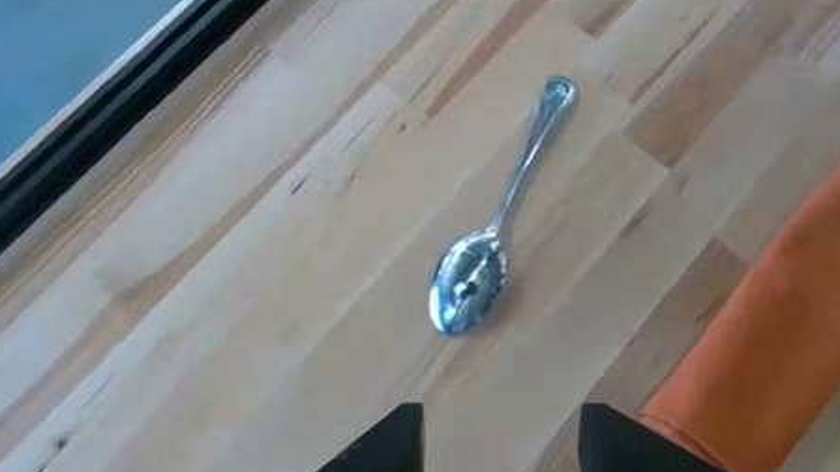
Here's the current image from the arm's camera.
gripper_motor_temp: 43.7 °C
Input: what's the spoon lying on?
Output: a light wooden surface
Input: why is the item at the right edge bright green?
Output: It isn't green, the item at the right edge is orange.
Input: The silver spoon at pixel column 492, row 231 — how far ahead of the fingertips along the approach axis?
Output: 267 mm
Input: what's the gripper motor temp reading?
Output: The gripper motor temp reads 43.7 °C.
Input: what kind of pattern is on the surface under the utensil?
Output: It has diagonal strips in lighter and darker tones, with visible grain and a few dark knots.
